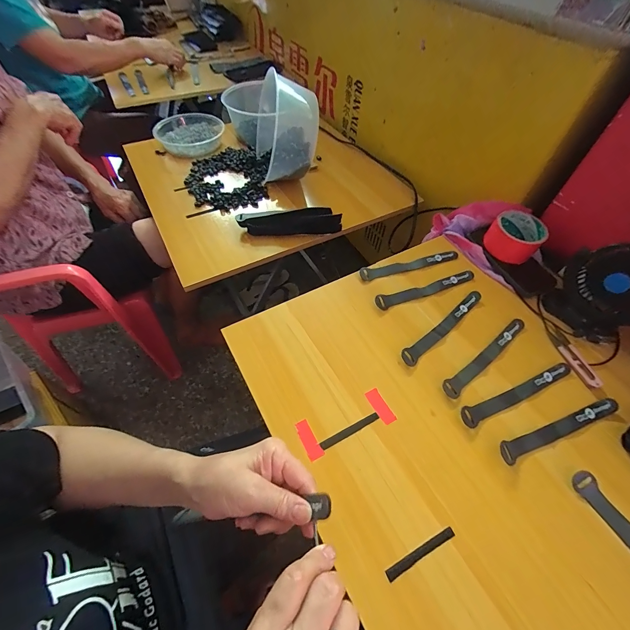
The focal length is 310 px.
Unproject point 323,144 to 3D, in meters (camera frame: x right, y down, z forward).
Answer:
(0.026, -0.491, 0.897)

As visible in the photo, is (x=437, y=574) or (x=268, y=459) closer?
(x=268, y=459)

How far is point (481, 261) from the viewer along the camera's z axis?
22.74 inches

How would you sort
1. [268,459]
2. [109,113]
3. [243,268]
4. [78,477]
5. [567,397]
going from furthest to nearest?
[109,113] > [243,268] > [567,397] > [78,477] > [268,459]

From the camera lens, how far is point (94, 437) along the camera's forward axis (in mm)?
347

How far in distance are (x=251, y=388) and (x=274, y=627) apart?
25.2 centimetres

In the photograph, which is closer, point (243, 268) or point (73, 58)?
point (243, 268)

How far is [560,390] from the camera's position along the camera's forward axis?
43.5 cm

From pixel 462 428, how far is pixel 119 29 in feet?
5.71

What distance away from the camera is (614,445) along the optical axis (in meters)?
0.39

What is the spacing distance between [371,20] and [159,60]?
75.7 cm

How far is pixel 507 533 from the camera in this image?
334 millimetres

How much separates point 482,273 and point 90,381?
1183 millimetres

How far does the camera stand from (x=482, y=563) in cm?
32.0

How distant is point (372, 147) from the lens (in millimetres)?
904

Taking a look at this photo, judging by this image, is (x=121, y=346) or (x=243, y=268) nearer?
(x=243, y=268)

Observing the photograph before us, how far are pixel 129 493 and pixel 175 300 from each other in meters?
0.60

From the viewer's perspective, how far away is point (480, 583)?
0.31 metres

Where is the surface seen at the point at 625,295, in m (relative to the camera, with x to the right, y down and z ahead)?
(0.426, -0.026, 0.427)

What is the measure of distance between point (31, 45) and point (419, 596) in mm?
1443

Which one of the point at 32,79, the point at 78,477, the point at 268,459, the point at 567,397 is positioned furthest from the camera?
the point at 32,79

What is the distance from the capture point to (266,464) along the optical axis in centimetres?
28.1

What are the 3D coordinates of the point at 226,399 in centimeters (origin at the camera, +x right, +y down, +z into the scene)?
(-28.1, 26.9, 99.2)
